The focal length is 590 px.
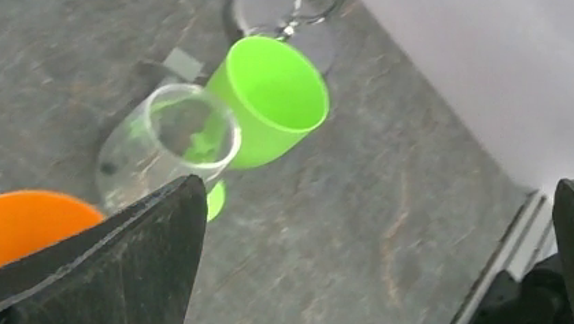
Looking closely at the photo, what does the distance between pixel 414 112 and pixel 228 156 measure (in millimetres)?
495

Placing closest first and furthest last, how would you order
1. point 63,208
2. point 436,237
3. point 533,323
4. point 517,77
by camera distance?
point 63,208, point 533,323, point 436,237, point 517,77

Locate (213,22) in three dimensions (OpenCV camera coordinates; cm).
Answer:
(-8.0, -15.8, 68.1)

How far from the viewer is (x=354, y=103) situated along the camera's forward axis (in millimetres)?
742

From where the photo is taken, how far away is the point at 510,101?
2.764ft

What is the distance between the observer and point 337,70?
2.481 feet

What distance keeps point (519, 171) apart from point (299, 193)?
0.418m

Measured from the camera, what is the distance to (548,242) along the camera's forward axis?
819 mm

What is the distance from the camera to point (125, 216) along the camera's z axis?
0.122m

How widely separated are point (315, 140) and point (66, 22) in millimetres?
273

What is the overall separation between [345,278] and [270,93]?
0.712ft

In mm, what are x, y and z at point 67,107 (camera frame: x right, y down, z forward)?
(-181, -47, 534)

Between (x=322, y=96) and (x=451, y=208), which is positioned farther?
(x=451, y=208)

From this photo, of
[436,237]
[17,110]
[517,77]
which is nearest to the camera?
[17,110]

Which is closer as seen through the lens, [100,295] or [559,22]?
[100,295]

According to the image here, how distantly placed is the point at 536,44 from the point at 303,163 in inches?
15.67

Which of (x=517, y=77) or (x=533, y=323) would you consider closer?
(x=533, y=323)

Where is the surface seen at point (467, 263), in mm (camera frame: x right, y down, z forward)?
(220, 123, 702)

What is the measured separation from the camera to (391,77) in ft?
2.680

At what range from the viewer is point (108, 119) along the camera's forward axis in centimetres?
54.8

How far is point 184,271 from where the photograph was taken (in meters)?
0.140

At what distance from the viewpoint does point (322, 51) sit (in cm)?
73.4

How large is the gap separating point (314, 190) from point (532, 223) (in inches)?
14.90
